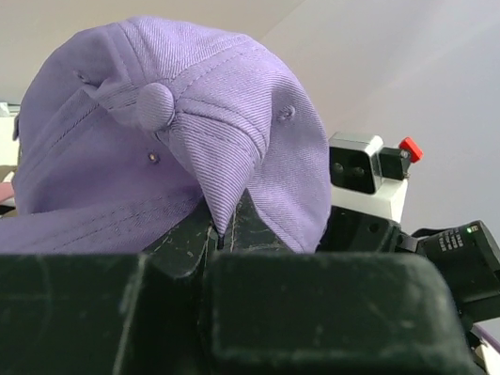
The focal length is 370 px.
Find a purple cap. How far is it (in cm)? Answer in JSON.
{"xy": [151, 116], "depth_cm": 11.3}
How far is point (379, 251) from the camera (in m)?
0.240
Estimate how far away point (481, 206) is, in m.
0.636
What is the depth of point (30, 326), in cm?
3.0
